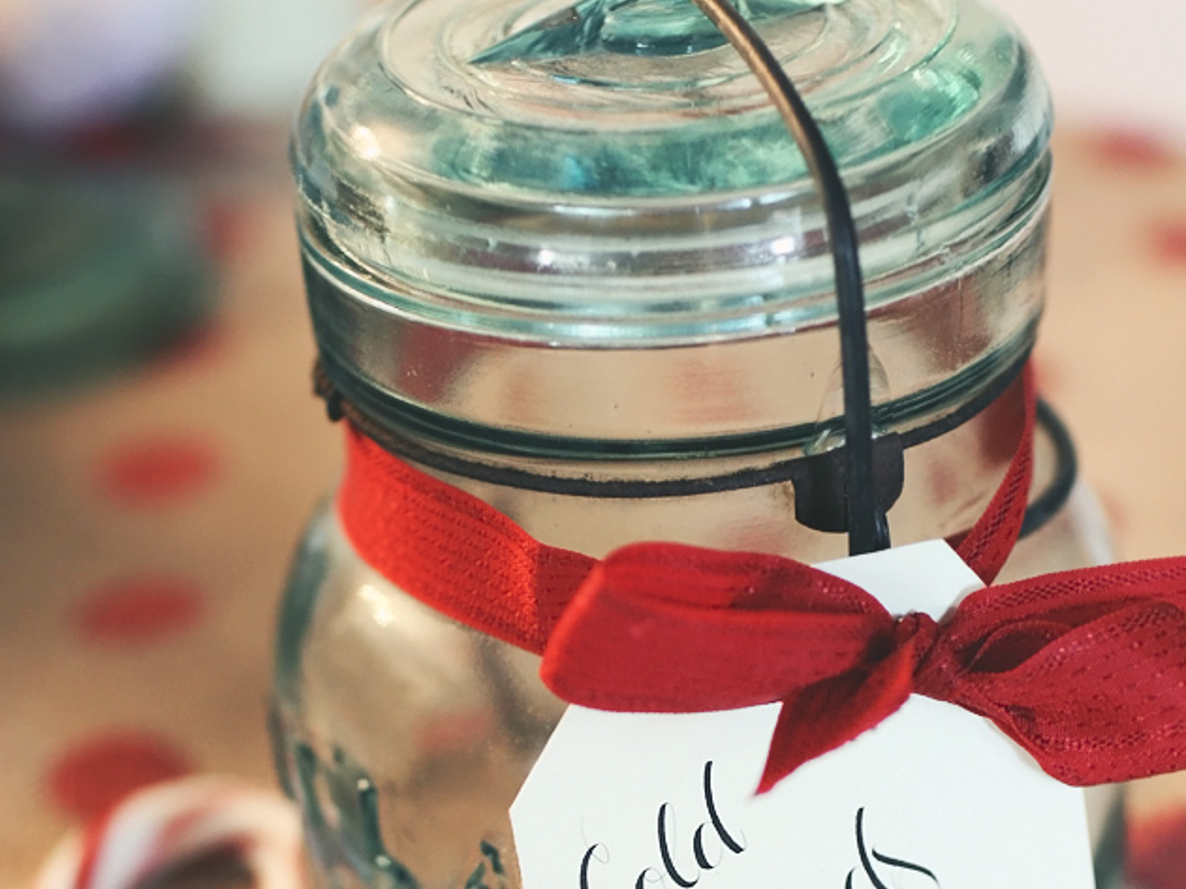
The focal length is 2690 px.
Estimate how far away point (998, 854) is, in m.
0.30
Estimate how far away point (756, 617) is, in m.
0.28
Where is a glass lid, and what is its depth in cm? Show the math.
Position in the image: (660, 143)
Edge pixels: (299, 171), (1049, 115)
Apparent size = √((1049 - 299)² + (171 - 115)²) = 752 px
Physical size ≈ 7.9 cm
Distance = focal length · physical size / apparent size = 2690 · 7.9 / 752 = 28.3 cm
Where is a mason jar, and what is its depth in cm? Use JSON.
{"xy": [621, 405], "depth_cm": 28.0}
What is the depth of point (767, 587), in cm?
28.1
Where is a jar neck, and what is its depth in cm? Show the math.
Position in the image: (671, 482)
Edge pixels: (327, 408), (998, 476)
Apparent size = √((998 - 327)² + (476 - 408)²) = 674 px
Physical size ≈ 7.3 cm
Distance = focal length · physical size / apparent size = 2690 · 7.3 / 674 = 29.1 cm
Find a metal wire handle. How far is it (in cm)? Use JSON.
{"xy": [829, 194], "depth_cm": 26.6}
